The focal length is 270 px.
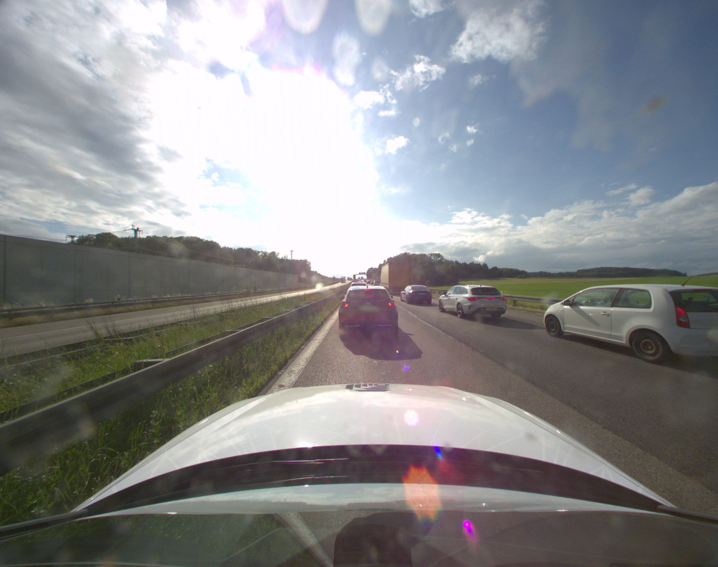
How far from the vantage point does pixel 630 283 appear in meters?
5.85

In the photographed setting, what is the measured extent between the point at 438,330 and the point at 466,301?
3.36 metres

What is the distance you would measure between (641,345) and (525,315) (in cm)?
751

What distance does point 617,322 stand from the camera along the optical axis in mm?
5633

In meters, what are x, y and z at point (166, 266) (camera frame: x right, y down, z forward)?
(-25.48, -1.99, 34.71)

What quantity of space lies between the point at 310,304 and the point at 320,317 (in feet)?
2.36

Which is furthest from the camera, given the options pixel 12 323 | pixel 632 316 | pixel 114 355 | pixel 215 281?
pixel 215 281

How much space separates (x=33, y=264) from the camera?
2049 cm

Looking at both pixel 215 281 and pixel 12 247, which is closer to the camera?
pixel 12 247

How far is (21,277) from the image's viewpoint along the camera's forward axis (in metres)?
19.7

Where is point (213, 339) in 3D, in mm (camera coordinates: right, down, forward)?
(-2621, 988, 4666)

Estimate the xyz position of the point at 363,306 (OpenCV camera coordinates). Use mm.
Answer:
(-12, 673, 7586)

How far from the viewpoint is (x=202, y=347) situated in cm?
421

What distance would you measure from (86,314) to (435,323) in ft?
75.2

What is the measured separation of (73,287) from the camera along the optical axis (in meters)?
23.4

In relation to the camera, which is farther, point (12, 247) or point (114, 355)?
point (12, 247)

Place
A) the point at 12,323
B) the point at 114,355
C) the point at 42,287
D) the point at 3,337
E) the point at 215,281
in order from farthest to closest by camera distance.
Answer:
1. the point at 215,281
2. the point at 42,287
3. the point at 12,323
4. the point at 3,337
5. the point at 114,355

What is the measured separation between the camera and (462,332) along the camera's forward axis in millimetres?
8139

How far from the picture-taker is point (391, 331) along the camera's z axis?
7924mm

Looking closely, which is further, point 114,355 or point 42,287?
point 42,287

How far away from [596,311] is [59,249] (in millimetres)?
34788

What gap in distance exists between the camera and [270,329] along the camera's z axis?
627 centimetres

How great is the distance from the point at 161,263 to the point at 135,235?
31264mm
